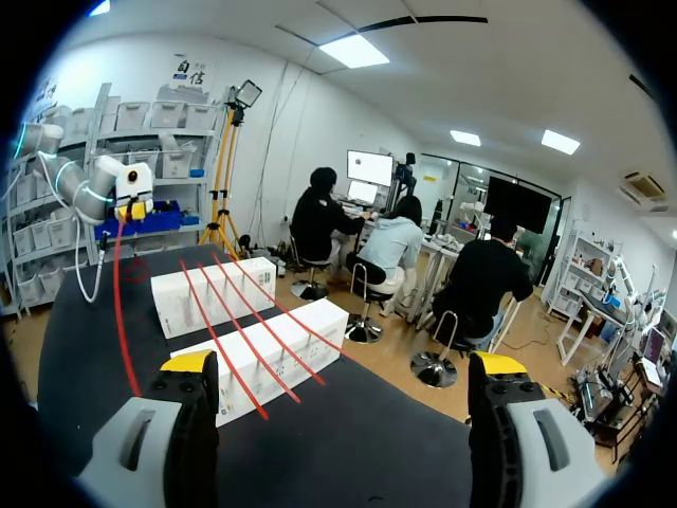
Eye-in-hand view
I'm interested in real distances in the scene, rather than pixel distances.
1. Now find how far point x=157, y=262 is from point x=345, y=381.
around 0.69m
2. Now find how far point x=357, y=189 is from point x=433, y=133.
around 3.16m
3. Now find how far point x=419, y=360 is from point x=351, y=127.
around 3.54m
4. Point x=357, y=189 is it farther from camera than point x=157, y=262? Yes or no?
yes
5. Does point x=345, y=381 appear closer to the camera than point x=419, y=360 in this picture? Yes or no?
yes
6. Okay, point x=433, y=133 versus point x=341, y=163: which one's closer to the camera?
point x=341, y=163
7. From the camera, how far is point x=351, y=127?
around 3.33m
